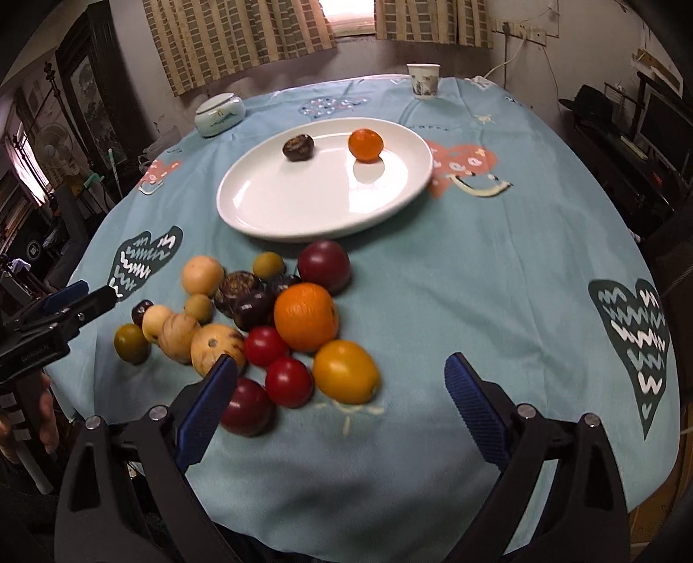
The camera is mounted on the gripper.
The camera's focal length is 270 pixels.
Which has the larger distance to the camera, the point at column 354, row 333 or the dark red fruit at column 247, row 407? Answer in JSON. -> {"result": "point at column 354, row 333"}
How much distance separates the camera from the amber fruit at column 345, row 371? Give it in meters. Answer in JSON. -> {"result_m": 0.146}
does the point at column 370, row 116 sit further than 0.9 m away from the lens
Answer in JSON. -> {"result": false}
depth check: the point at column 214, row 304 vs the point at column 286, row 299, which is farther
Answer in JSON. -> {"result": "point at column 214, row 304"}
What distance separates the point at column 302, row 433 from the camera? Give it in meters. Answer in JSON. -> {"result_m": 0.152}
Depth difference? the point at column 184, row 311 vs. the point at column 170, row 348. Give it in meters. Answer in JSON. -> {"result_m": 0.034}
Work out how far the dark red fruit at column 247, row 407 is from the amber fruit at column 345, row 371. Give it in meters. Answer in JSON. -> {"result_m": 0.064}
